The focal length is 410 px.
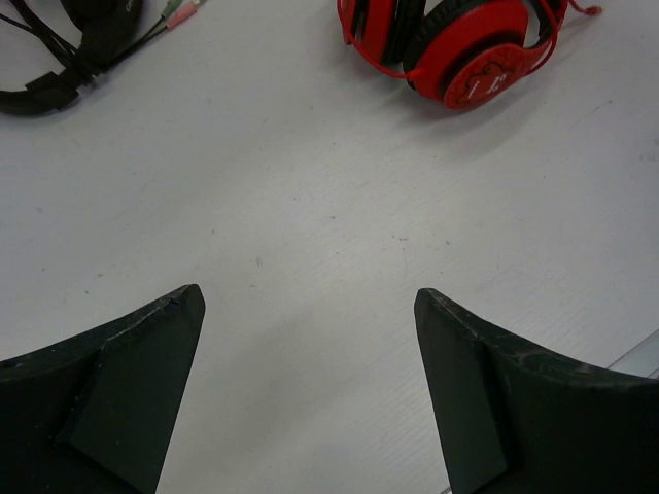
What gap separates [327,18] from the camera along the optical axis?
14.37 inches

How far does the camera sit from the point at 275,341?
296mm

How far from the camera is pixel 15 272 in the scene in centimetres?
31.9

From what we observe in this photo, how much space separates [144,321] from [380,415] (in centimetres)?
21.7

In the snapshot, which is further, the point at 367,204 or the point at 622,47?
the point at 622,47

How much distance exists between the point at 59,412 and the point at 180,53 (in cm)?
36.8

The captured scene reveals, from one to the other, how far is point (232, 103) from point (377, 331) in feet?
0.744

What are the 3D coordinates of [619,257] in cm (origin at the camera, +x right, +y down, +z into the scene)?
(22.2, 0.5, 29.8)

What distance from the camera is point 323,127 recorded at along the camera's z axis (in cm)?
33.8

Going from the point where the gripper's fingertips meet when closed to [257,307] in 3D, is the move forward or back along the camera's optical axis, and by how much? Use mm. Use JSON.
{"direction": "forward", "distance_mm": 153}

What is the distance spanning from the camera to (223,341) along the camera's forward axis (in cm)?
29.8

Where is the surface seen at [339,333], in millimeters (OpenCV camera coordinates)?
(13, 60, 295)

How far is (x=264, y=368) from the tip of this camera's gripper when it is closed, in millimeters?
162

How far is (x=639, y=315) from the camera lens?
287 mm

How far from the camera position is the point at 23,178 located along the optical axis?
1.115 ft

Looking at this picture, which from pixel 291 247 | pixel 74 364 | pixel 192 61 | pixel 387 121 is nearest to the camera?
pixel 74 364

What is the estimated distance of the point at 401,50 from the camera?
12.08 inches

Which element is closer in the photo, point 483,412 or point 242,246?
point 483,412

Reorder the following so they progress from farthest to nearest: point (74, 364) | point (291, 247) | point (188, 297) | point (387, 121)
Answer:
point (387, 121), point (291, 247), point (188, 297), point (74, 364)

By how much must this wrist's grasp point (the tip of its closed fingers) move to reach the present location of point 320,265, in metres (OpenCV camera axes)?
(0.005, -0.006, 0.159)

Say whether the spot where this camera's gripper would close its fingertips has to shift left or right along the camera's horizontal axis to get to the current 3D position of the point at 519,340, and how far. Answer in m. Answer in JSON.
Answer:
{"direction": "right", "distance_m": 0.052}

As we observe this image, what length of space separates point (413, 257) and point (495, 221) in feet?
0.231

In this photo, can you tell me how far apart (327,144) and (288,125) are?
1.50 inches

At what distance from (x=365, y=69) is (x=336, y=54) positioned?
0.030 meters

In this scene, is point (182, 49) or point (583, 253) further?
point (182, 49)

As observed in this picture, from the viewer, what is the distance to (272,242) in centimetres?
31.5

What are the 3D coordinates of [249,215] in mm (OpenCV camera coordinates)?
(-57, -28, 322)
